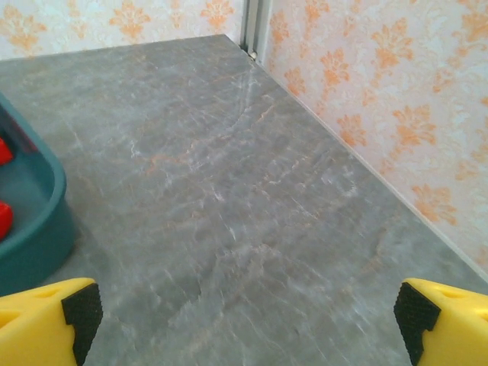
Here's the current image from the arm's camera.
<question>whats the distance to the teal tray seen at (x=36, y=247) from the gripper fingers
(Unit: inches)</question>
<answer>Approximately 6.1 in.</answer>
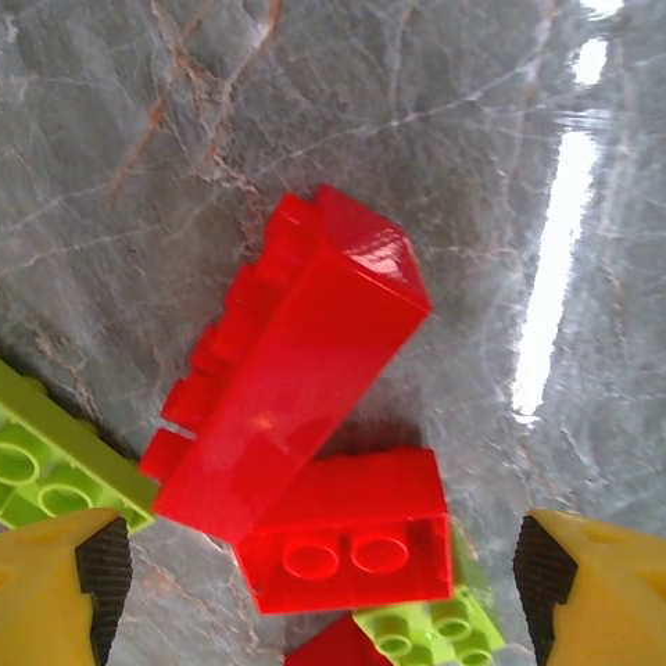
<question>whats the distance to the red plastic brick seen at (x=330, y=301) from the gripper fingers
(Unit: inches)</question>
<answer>Approximately 1.7 in.</answer>
